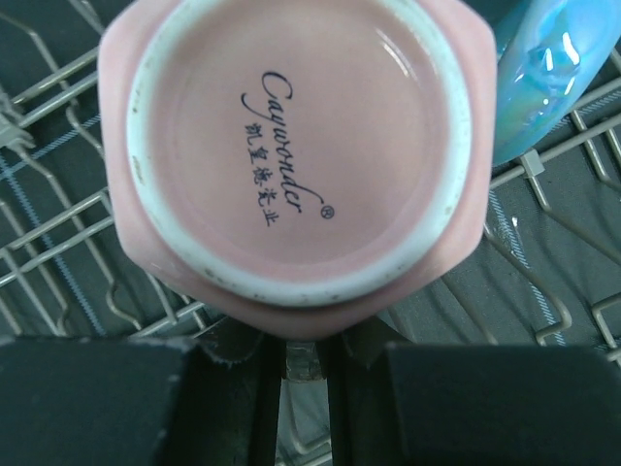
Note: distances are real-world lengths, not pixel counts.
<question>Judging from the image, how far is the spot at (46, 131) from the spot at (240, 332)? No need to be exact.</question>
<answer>Best guess: 16 centimetres.</answer>
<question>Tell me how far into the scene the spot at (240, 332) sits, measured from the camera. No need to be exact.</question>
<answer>It's 9 centimetres away.</answer>
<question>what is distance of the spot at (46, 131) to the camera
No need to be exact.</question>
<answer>Estimated at 18 centimetres.</answer>
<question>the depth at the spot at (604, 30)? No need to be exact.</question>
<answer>The spot at (604, 30) sits about 7 centimetres away.</answer>
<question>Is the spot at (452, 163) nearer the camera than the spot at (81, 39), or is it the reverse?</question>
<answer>Looks like the spot at (452, 163).</answer>
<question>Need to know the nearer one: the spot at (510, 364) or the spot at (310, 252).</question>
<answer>The spot at (510, 364), it seems.</answer>
